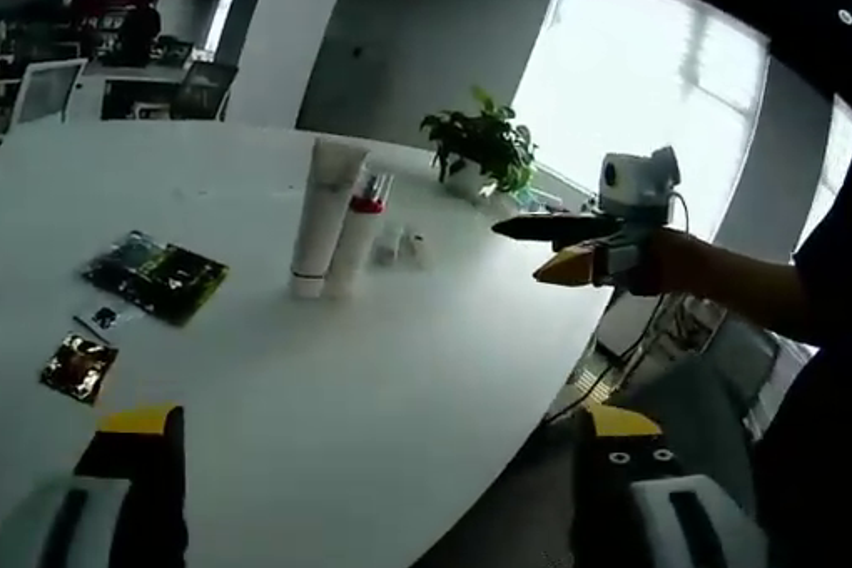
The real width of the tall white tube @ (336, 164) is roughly 4.4 centimeters.
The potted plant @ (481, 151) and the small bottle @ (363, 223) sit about 81.1 centimeters from each other.
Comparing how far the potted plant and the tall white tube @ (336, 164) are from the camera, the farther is the potted plant.
